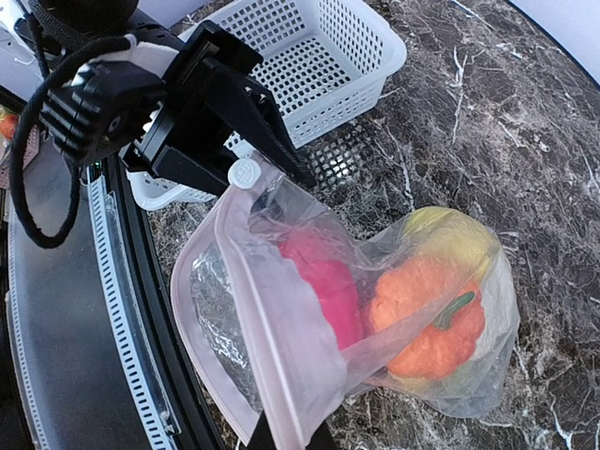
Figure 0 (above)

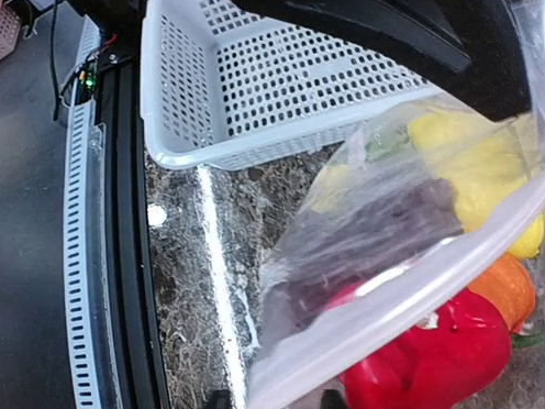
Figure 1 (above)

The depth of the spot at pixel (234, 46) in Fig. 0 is 7 in.
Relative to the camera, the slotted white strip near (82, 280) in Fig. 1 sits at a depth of 15 in.
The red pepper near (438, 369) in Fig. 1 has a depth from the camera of 4 in.
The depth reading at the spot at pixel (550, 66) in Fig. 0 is 13 in.
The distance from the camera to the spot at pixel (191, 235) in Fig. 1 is 15 in.
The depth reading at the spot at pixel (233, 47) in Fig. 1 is 18 in.
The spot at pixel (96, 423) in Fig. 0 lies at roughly 16 in from the camera.
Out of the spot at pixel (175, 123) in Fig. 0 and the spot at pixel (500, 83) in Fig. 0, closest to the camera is the spot at pixel (175, 123) in Fig. 0.
